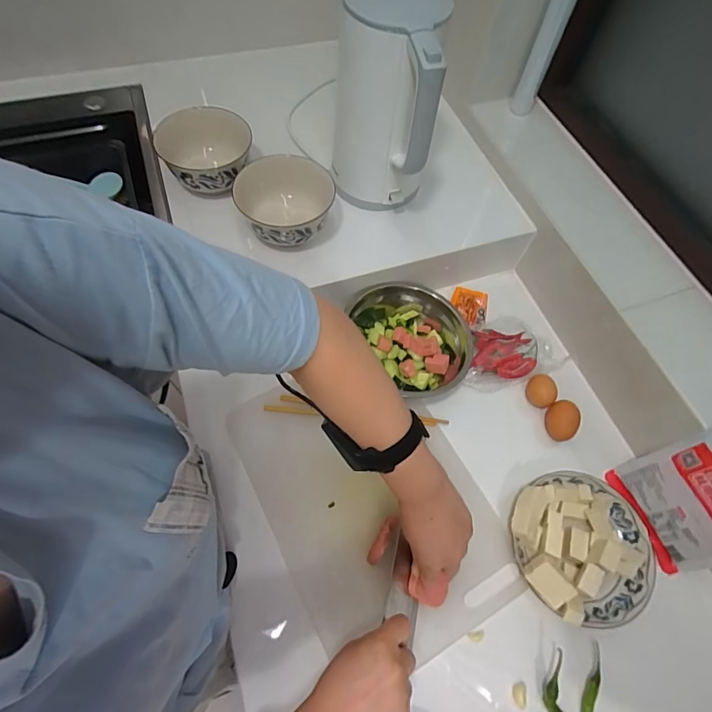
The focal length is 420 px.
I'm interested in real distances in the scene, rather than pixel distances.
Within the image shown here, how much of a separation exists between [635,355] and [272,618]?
633 millimetres

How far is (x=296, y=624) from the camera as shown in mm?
500

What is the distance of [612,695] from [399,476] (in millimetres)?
400

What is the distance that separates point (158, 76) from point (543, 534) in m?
0.95

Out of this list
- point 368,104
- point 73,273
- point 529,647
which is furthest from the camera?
point 368,104

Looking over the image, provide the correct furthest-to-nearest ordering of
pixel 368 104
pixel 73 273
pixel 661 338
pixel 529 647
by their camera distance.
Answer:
pixel 368 104
pixel 661 338
pixel 529 647
pixel 73 273

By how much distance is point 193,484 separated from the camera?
0.30 m

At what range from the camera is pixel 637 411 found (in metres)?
0.65

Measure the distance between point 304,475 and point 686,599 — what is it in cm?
52.3

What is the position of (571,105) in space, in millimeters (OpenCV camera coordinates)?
(368, -428, 722)

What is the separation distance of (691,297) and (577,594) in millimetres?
432

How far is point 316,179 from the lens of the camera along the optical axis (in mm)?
604

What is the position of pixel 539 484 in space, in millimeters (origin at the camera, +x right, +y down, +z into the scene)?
(244, 171, 562)

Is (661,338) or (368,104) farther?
(368,104)

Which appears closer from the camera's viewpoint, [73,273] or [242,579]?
[73,273]

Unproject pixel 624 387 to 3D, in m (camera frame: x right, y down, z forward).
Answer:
(0.423, 0.049, 0.664)

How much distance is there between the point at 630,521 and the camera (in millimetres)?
556

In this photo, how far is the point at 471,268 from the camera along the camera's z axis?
2.449 ft

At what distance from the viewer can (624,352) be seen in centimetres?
66.1

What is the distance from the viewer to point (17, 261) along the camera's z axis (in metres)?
0.17

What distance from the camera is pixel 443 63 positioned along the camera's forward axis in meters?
0.44

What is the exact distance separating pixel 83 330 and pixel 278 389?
42.4 centimetres

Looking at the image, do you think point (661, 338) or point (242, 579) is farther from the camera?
point (661, 338)
